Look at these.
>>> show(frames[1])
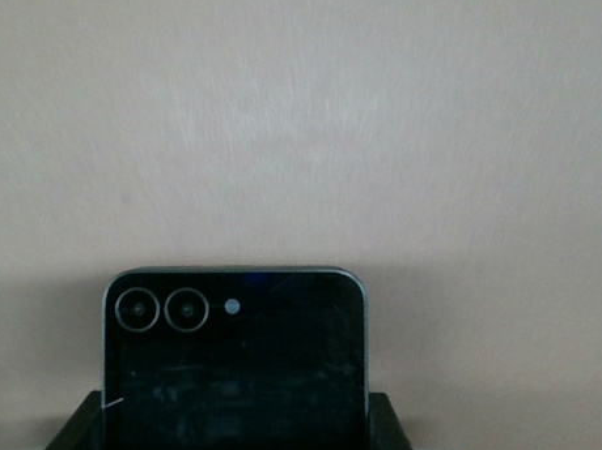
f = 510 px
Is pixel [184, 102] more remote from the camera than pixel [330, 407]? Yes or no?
Yes
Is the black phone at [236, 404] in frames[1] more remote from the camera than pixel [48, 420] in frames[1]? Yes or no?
No
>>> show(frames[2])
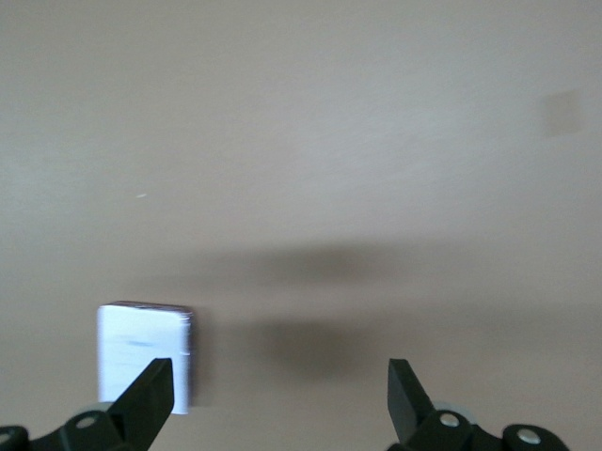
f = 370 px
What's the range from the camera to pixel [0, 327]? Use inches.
Approximately 12.4 in
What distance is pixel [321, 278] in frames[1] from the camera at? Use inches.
Approximately 5.3 in
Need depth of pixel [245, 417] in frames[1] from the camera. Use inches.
Approximately 5.1 in
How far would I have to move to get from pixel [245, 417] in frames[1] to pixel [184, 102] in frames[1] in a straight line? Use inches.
Approximately 3.7 in
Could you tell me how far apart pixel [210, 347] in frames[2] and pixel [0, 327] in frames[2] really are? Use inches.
Approximately 7.4 in
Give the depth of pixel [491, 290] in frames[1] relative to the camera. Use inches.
Approximately 6.5 in
